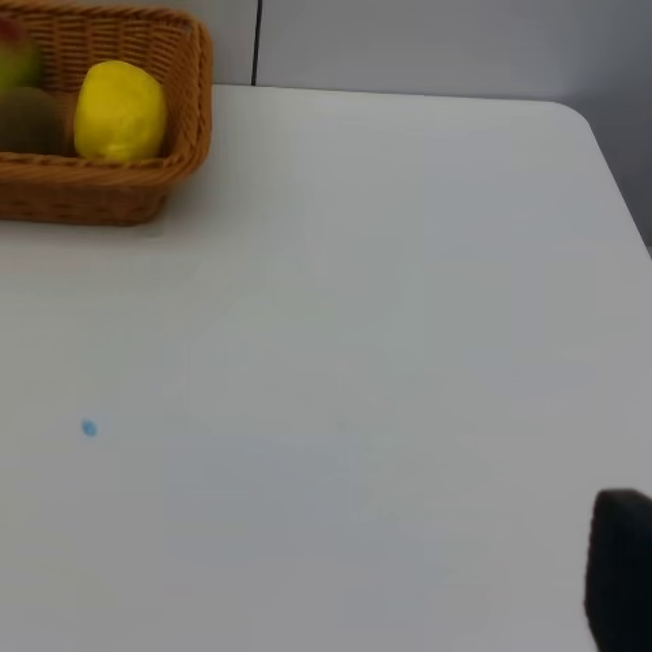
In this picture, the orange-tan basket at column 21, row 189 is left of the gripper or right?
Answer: left
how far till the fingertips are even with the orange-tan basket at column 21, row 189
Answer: 39.9 centimeters
